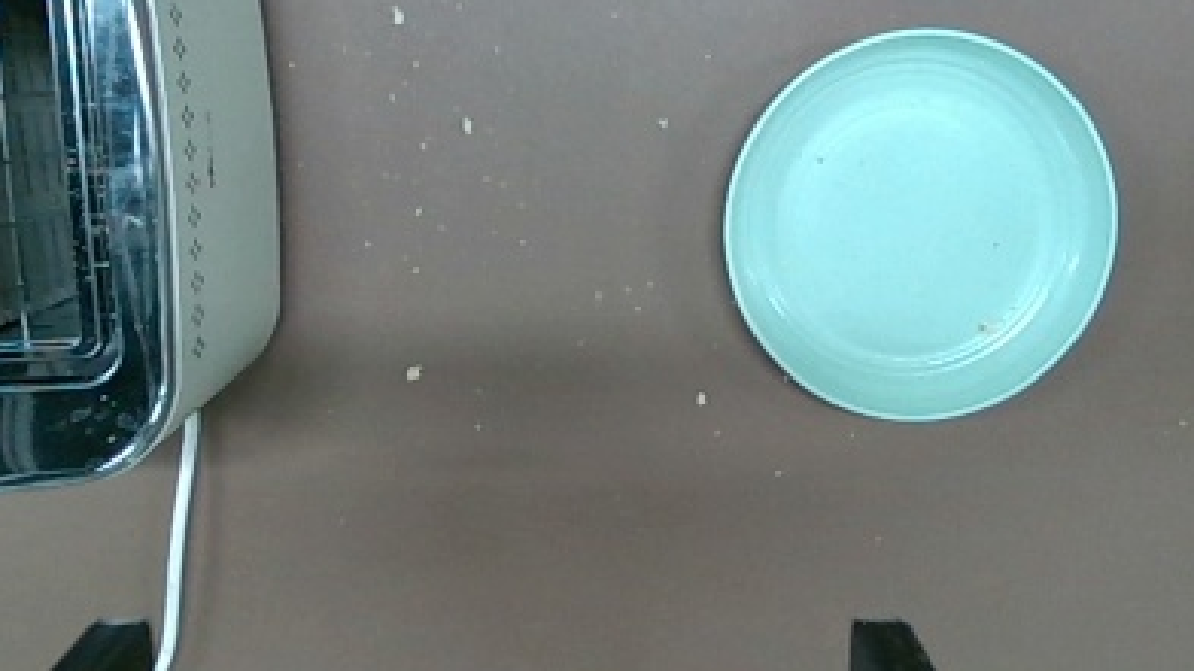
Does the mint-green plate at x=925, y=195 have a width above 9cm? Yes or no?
yes
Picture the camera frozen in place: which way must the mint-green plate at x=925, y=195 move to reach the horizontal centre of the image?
left
